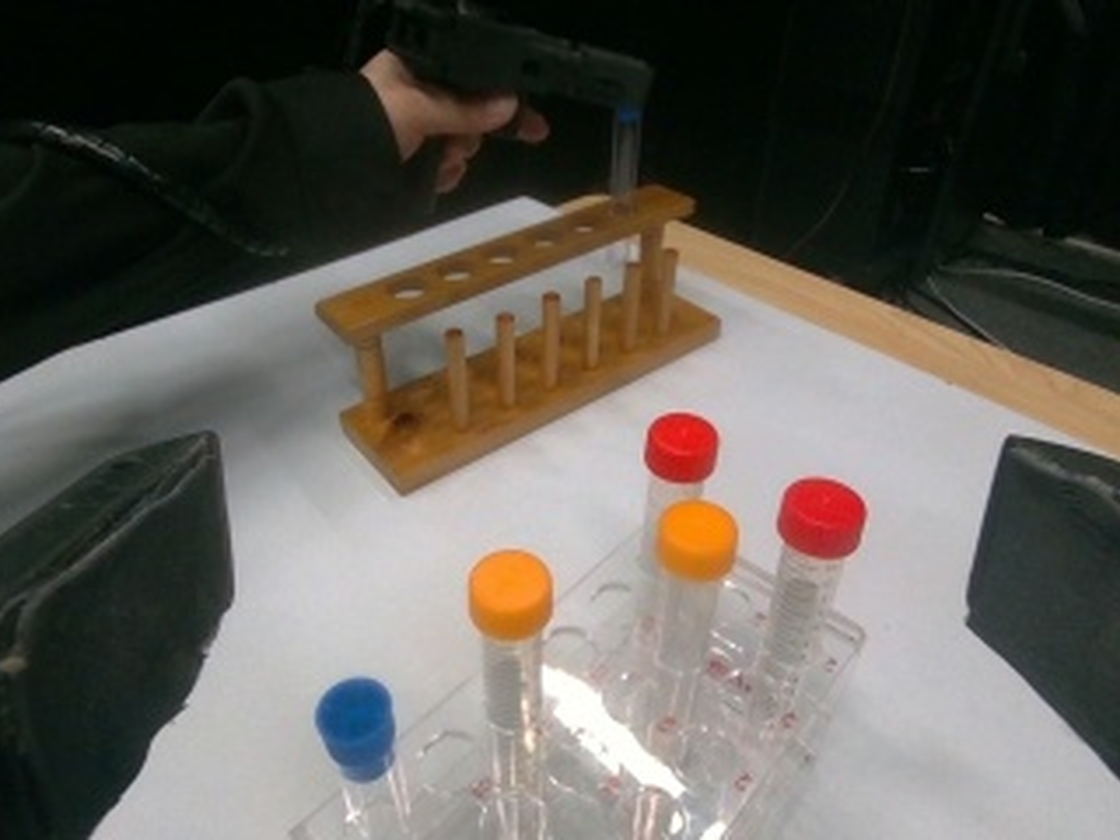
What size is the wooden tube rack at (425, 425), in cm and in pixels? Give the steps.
Real size ~ 19.1 cm
Opposite edges: (366, 395), (673, 286)
Size in the image = sqrt((673 - 366)**2 + (395 - 286)**2) = 326 px
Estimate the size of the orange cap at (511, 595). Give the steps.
Real size ~ 2.1 cm
Opposite edges: (511, 551), (511, 638)
Size in the image = 638 - 551 = 87 px
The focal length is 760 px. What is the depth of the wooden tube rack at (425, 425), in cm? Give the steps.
Distance from the camera = focal length * real size / size in the image = 760 * 19.1 / 326 = 44.5 cm
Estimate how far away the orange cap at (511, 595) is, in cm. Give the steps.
Distance from the camera = focal length * real size / size in the image = 760 * 2.1 / 87 = 18.3 cm
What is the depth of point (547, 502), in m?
0.382
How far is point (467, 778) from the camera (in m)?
0.201
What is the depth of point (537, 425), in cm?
42.7
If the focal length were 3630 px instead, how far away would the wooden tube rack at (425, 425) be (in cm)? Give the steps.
Distance from the camera = focal length * real size / size in the image = 3630 * 19.1 / 326 = 212.7 cm
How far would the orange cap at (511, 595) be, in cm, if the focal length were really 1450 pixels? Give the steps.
Distance from the camera = focal length * real size / size in the image = 1450 * 2.1 / 87 = 35.0 cm
